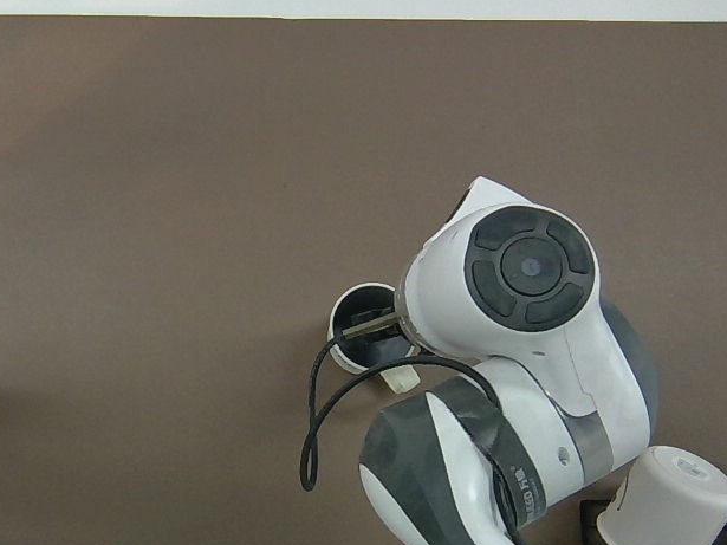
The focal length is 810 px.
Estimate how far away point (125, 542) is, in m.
0.840
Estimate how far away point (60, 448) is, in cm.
84.8
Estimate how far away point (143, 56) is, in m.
0.890
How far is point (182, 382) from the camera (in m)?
0.853
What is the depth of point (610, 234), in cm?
87.4
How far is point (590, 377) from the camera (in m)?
0.446
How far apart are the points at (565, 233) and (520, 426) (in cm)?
10.9
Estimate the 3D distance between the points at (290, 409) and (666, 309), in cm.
41.2
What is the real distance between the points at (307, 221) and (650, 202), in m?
0.372
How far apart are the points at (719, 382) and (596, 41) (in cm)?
39.2
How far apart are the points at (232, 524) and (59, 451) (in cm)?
19.6
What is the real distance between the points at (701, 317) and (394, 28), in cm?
45.4
